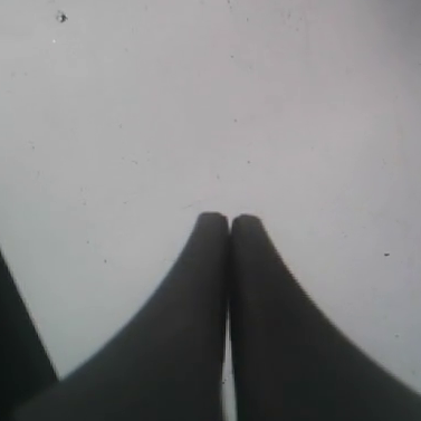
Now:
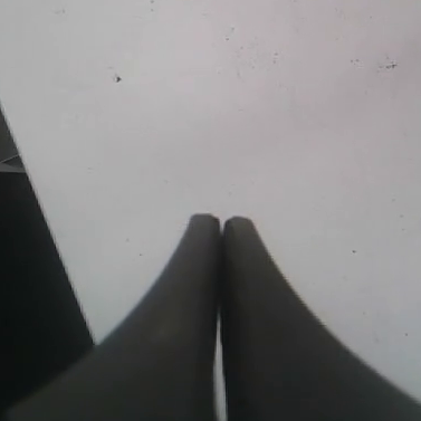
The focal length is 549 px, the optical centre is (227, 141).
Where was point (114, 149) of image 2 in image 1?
[64, 118]
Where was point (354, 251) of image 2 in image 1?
[391, 256]
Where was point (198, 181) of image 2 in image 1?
[177, 161]
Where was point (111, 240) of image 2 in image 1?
[66, 244]
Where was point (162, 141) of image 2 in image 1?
[127, 105]
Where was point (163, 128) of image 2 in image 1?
[128, 87]
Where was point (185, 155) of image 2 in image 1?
[159, 125]
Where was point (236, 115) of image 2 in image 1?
[226, 64]
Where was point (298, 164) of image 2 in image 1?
[314, 133]
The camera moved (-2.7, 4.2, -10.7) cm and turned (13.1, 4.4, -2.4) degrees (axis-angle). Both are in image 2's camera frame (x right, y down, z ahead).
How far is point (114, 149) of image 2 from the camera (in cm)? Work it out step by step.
Same point in image 1: (64, 118)
Lens distortion: small
Without the rotation = (64, 118) rotated by (-13.1, -4.4, 2.4) degrees = (12, 238)
Shift in x = 12 - 114 = -102 px
Pixels from centre = 12 - 227 = -215 px
Depth = (focal length × move right - pixels from centre × move ahead) / shift = (549 × (-2.7) - (-215) × (-10.7)) / (-102) = (-1482.3 - 2300.5) / (-102) = -3782.8 / (-102) = 37.1 cm
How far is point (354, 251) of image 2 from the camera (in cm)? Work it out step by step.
Same point in image 1: (391, 256)
Lens distortion: small
Without the rotation = (391, 256) rotated by (-13.1, -4.4, 2.4) degrees = (349, 399)
Shift in y = 399 - 251 = 148 px
Pixels from centre = 399 - 141 = 258 px
Depth = (focal length × move down - pixels from centre × move ahead) / shift = (549 × 4.2 - 258 × (-10.7)) / 148 = (2305.8 - (-2760.6)) / 148 = 5066.4 / 148 = 34.2 cm
